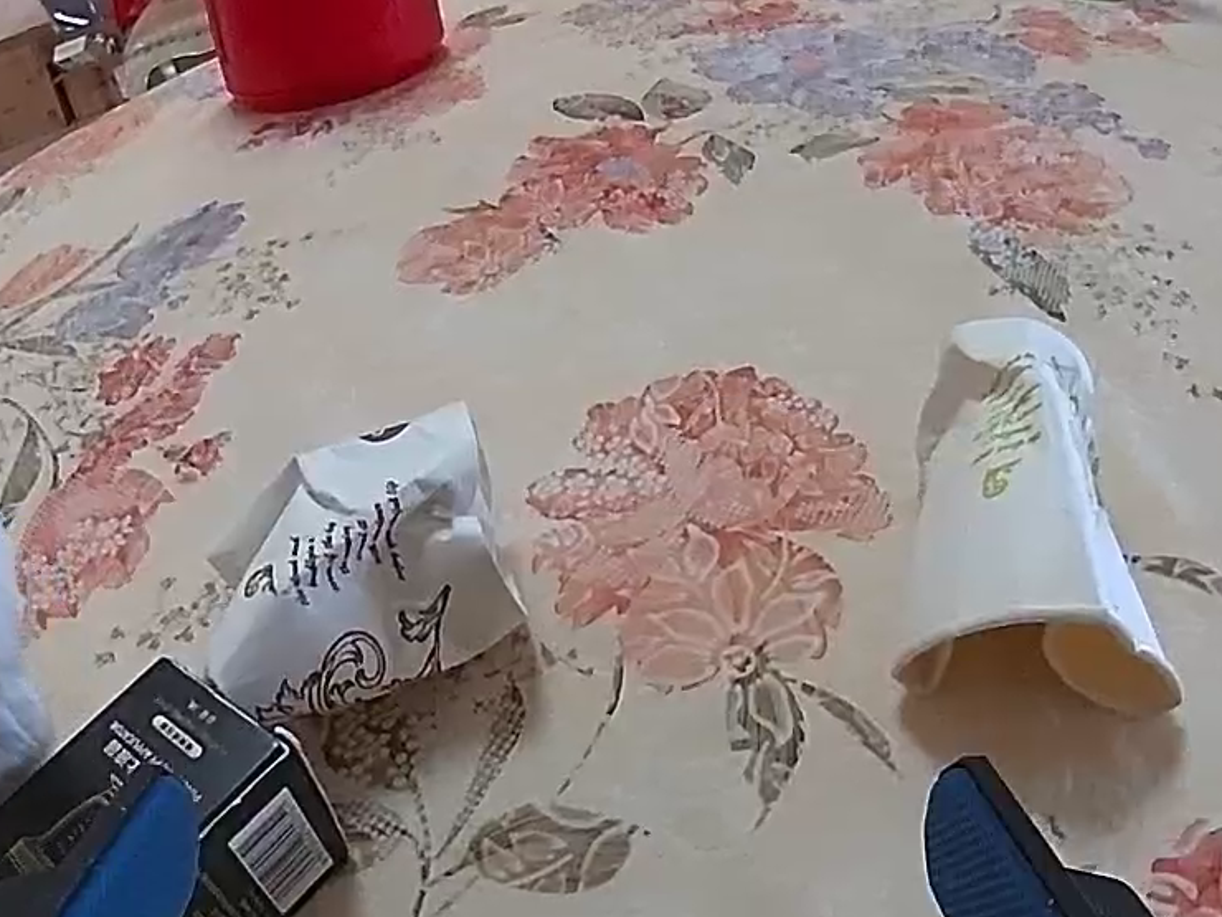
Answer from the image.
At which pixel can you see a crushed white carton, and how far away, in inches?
column 377, row 560, 8 inches

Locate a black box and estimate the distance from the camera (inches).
column 225, row 896, 7 inches

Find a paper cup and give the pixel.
column 1029, row 511

